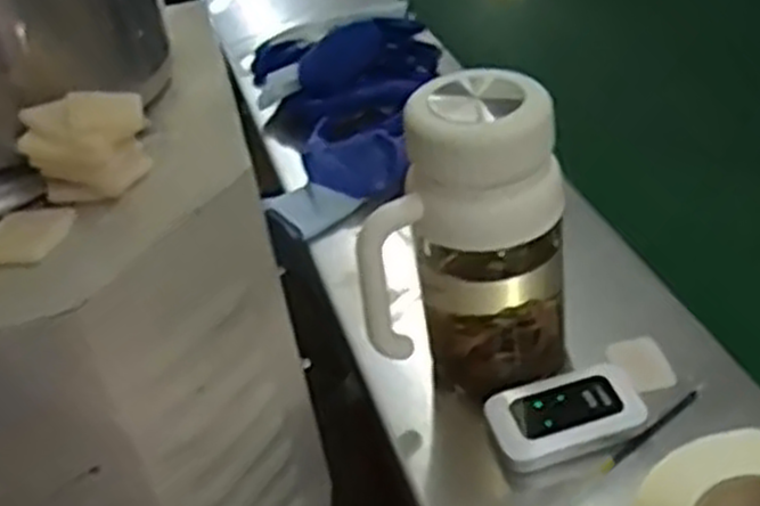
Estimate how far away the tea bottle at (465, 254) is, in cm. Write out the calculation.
Opposite edges: (476, 68), (480, 404)
True span ≈ 21.5 cm
Span in the image = √((480 - 476)² + (404 - 68)²) = 336 px
Focal length ≈ 910 px
Depth = focal length · true span / span in the image = 910 · 21.5 / 336 = 58.2 cm
